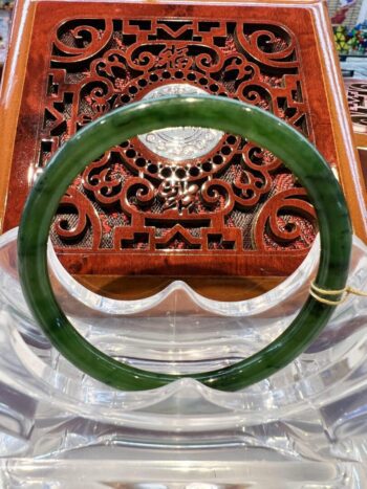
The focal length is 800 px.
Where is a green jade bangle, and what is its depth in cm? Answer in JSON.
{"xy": [144, 125], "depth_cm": 17.3}
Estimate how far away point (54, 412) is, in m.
0.18
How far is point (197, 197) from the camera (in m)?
0.25
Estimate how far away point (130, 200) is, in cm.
25.2
